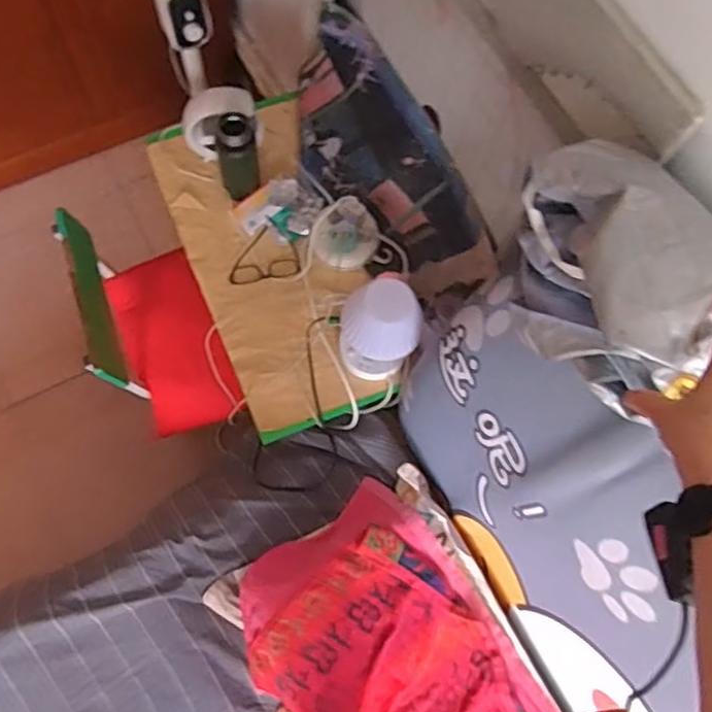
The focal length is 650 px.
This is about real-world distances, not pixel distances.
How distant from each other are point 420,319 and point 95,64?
1.35m

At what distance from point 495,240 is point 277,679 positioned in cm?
80.2

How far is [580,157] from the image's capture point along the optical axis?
66.9 centimetres

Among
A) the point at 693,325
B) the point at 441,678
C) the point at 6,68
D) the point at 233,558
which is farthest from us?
the point at 6,68

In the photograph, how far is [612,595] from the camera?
2.559ft

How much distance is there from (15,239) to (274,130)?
37.25 inches

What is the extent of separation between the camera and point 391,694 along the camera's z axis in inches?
40.06

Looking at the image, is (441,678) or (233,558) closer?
(441,678)

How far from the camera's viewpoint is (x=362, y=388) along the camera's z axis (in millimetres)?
1173

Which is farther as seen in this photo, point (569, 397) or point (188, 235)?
point (188, 235)

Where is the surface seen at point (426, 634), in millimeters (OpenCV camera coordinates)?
(112, 444, 1037)

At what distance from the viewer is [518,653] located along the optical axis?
105.3cm

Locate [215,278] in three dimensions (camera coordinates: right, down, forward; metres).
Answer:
(-0.266, -0.147, 1.219)

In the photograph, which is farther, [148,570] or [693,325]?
[148,570]

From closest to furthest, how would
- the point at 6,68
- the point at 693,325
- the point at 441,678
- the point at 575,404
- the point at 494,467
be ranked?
the point at 693,325 → the point at 575,404 → the point at 494,467 → the point at 441,678 → the point at 6,68

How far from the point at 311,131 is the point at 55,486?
1.23 m

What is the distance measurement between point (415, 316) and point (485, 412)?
209 millimetres

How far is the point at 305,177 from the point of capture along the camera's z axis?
1.30 metres

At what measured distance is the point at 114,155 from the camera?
1967mm

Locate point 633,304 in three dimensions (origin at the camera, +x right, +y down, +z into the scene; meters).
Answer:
(0.256, -0.048, 0.603)

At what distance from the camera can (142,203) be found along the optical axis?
1982mm

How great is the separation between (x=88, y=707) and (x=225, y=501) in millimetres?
387

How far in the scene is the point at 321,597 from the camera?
40.91 inches
